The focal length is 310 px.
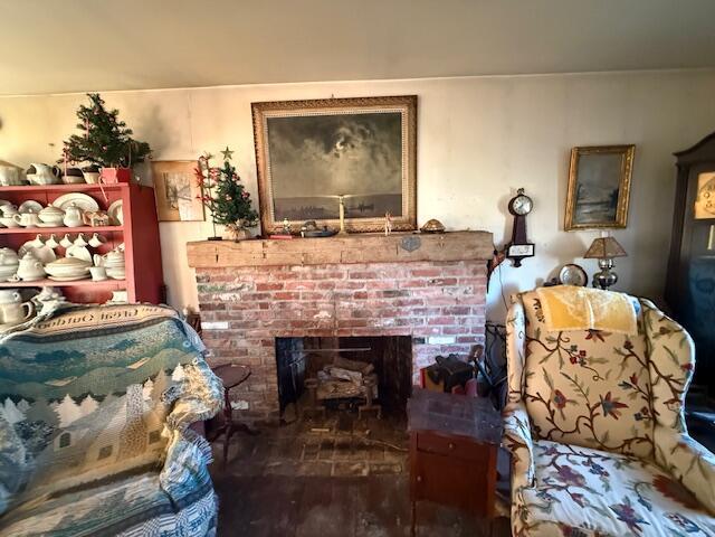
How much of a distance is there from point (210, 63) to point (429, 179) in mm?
1560

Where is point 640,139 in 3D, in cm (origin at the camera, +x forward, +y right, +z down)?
(212, 196, -89)

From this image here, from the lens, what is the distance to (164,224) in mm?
2305

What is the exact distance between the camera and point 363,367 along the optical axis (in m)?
2.38

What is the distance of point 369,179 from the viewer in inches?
86.0

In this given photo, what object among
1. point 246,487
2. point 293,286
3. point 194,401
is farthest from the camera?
point 293,286

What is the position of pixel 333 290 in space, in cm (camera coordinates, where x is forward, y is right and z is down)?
(213, -17, 15)

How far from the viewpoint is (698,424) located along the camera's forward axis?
1.75m

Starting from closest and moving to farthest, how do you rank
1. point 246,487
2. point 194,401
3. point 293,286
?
point 194,401 < point 246,487 < point 293,286

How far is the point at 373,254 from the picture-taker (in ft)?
6.71

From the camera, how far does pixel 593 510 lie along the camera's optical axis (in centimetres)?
103

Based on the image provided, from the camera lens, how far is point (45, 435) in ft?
4.17

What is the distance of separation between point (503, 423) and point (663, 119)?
2378mm

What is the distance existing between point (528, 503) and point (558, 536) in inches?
4.0

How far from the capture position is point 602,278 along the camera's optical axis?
6.81 feet

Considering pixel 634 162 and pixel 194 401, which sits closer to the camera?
pixel 194 401

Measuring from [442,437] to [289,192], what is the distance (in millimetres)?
1784

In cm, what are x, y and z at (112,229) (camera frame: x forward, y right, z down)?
(205, -164, -26)

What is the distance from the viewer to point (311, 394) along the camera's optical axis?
241 cm

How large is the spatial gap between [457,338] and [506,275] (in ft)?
2.01

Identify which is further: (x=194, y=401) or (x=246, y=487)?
(x=246, y=487)

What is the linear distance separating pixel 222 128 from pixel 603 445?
2.85 m
